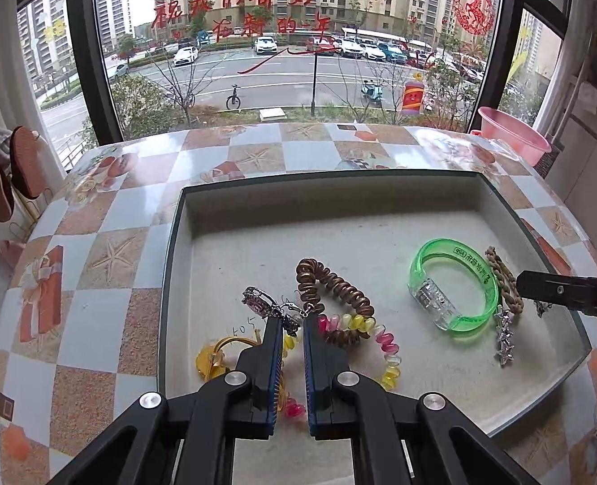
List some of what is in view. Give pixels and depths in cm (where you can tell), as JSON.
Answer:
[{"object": "pink charm", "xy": [260, 299], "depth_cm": 13.7}, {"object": "brown coil band", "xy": [334, 286]}, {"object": "green bangle", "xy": [452, 288]}, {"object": "bead bracelet", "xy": [381, 342]}, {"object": "pink basin", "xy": [515, 131]}, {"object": "grey tray", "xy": [381, 221], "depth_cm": 22.9}]

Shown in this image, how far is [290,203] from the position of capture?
0.221 metres

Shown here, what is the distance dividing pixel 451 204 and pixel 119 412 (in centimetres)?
32.4

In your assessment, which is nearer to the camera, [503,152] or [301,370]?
[301,370]

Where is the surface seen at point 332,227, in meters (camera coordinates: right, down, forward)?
(0.027, -0.012, 0.220)

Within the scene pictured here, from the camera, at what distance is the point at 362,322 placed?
143 mm

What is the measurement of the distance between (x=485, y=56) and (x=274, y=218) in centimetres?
141.5

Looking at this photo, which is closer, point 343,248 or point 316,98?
point 343,248

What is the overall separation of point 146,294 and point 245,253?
8.1 cm

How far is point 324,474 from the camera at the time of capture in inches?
4.16

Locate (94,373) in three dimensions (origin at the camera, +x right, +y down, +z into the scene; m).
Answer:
(-0.136, 0.085, 0.132)

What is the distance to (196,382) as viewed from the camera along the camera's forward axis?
136mm

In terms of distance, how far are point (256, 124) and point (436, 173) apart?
9.56 inches

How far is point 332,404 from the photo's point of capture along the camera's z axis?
0.071m

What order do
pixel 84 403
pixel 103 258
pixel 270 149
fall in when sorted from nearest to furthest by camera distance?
pixel 84 403
pixel 103 258
pixel 270 149

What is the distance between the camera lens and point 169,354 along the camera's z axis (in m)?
0.124

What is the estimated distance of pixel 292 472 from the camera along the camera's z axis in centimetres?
10.6

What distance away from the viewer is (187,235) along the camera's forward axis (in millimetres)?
197
